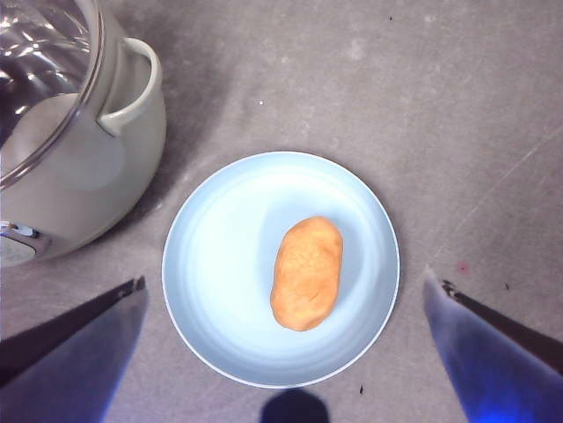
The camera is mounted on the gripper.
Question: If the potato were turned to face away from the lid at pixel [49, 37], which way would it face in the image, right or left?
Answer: right

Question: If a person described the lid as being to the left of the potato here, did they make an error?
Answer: no

